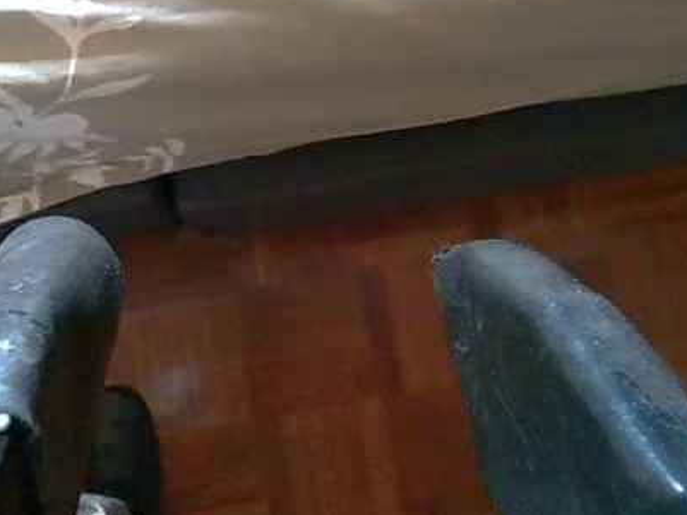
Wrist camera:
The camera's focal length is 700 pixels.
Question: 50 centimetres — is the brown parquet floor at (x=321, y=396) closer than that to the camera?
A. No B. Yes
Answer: A.

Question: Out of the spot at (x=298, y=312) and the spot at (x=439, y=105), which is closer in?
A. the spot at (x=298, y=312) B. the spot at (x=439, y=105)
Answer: B.

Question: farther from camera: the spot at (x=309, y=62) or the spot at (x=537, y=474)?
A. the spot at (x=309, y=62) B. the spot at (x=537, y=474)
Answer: A.

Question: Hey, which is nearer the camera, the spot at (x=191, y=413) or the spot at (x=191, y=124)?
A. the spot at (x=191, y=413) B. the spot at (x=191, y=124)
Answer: B.

